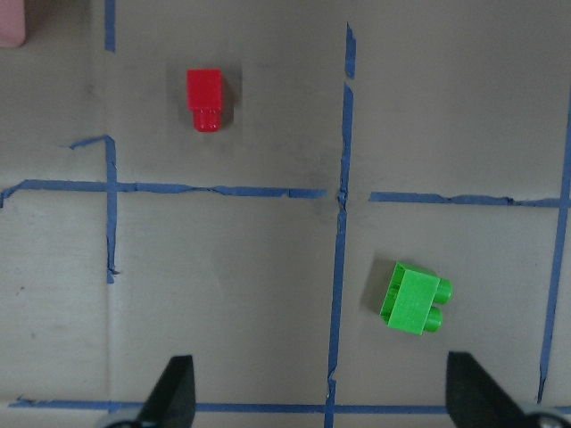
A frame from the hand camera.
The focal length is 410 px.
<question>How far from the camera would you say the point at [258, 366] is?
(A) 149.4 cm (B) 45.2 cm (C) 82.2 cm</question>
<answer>(B)</answer>
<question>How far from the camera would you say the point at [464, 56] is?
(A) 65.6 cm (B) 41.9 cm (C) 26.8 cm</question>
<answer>(B)</answer>
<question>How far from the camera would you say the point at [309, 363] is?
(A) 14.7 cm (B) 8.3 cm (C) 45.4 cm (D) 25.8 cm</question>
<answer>(C)</answer>
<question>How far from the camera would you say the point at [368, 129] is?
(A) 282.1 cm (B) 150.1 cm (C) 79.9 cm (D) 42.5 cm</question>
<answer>(D)</answer>
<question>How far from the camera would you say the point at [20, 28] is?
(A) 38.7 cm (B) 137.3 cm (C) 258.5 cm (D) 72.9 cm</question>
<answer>(A)</answer>
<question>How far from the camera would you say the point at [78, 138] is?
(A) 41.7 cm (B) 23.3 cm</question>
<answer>(A)</answer>
